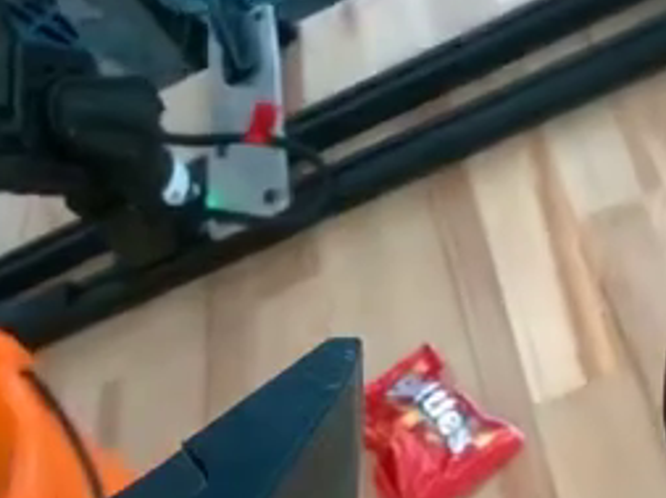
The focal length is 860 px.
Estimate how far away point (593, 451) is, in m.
0.342
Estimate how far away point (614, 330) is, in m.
0.367
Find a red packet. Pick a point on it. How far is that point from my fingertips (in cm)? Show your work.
Where the fingertips would meet: at (536, 389), depth ≈ 10.9 cm
Red packet: at (440, 446), depth ≈ 34.7 cm
Forward = object depth − fingertip depth = 34.7 − 10.9 = 23.8 cm
Right of the fingertips ≈ -1.6 cm
Down from the fingertips ≈ 6.4 cm
Total distance = √(forward² + right² + down²) = √(23.8² + (-1.6)² + 6.4²) = 24.7 cm
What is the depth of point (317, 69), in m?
0.558
